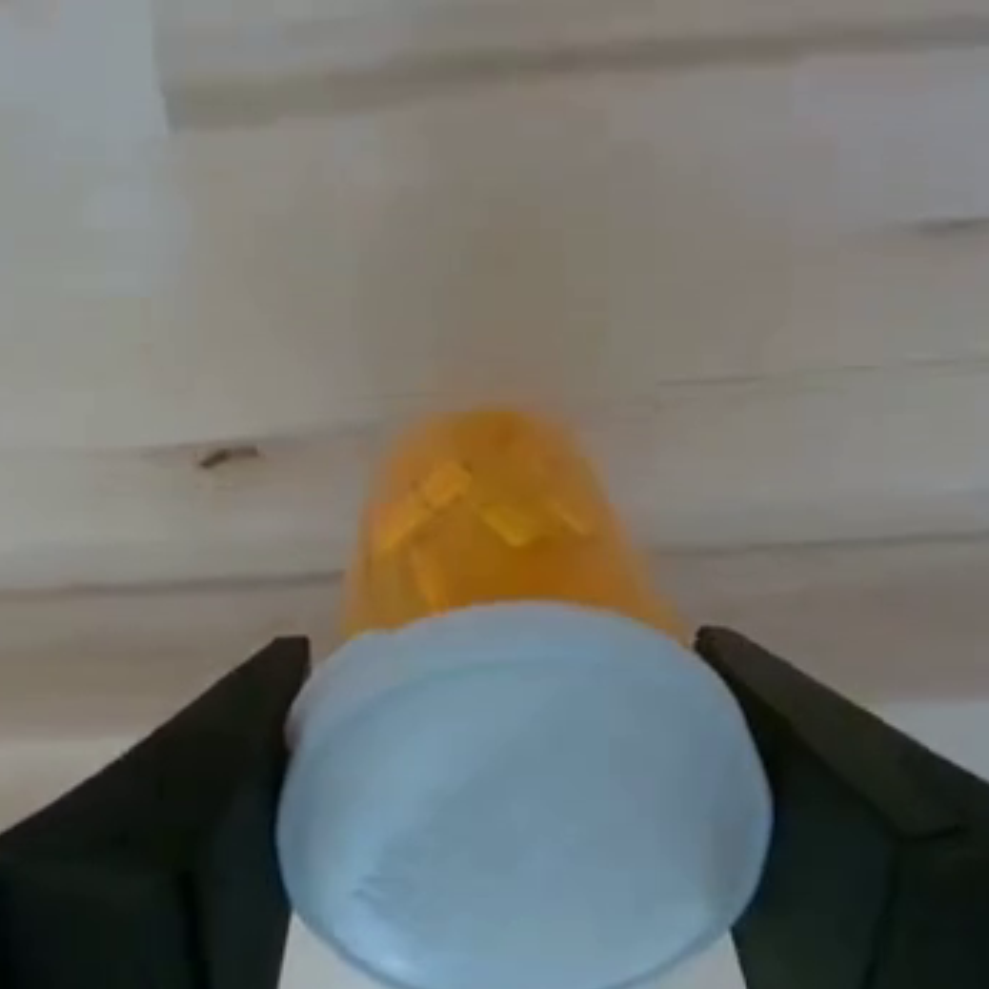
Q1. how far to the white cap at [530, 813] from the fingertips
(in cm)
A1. 3.0 cm

